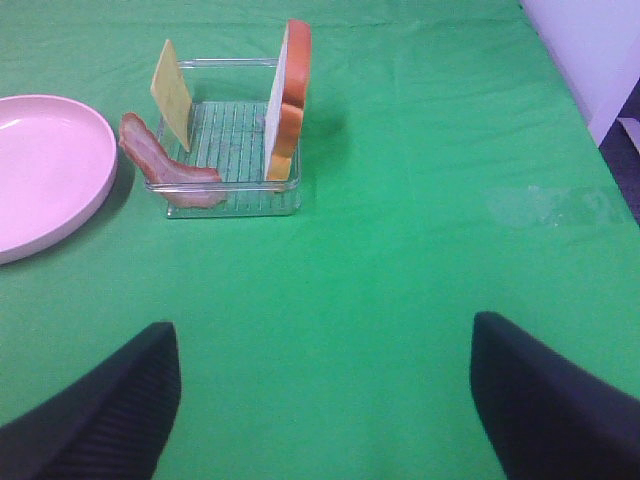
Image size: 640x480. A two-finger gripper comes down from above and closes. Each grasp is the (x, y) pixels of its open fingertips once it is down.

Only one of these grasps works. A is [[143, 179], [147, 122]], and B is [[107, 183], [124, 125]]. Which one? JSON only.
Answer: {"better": "A", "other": "slips"}

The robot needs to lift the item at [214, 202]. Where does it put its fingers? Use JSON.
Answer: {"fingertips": [[220, 216], [222, 170]]}

